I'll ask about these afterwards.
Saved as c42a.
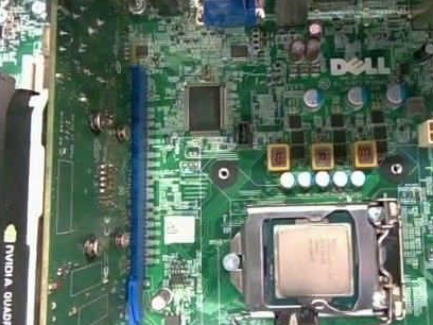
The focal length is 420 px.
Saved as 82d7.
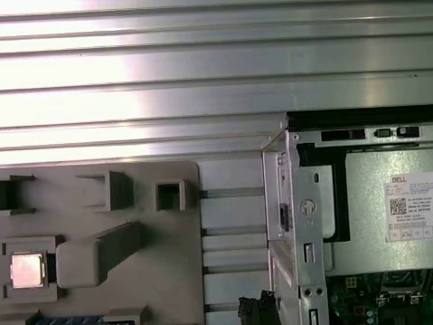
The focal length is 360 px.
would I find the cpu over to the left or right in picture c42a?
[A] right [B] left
A
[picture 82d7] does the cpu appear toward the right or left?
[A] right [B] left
B
